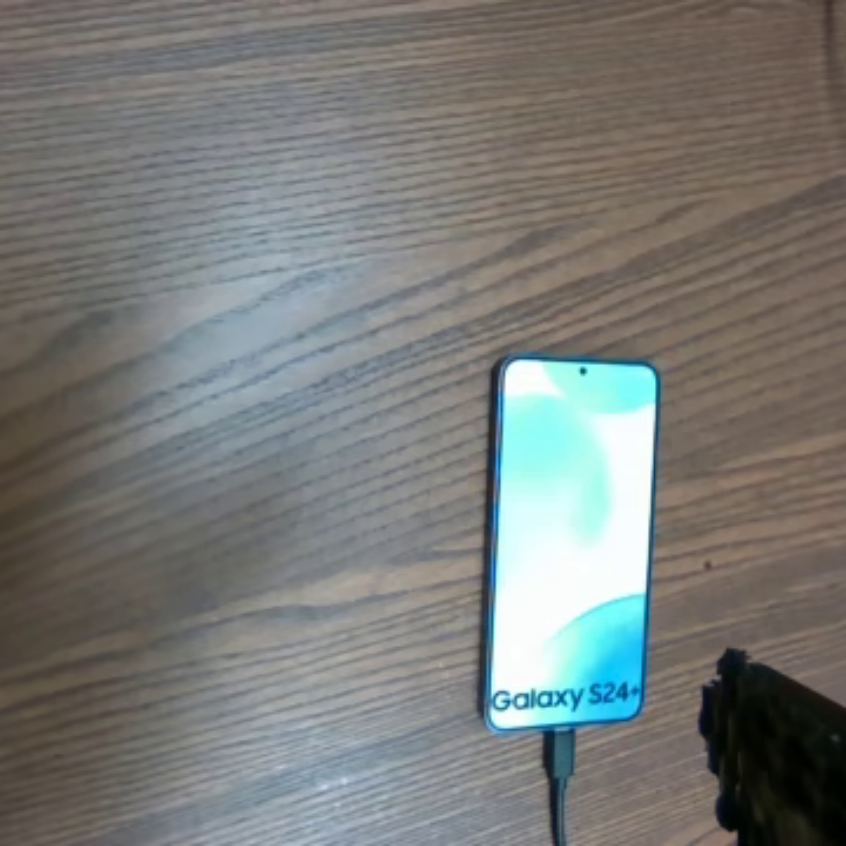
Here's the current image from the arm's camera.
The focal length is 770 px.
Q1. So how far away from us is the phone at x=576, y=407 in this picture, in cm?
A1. 32.1 centimetres

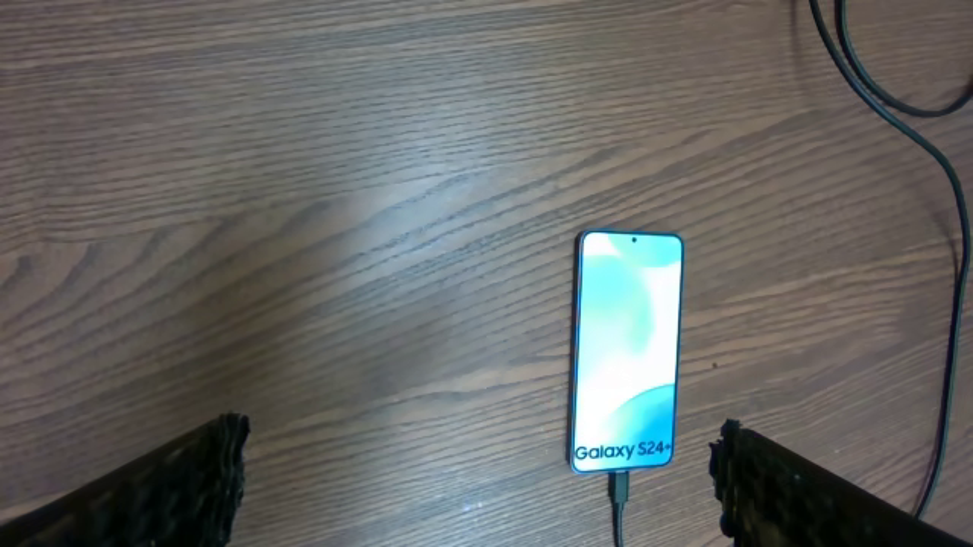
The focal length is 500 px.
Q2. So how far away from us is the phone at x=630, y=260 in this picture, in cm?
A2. 32.1 centimetres

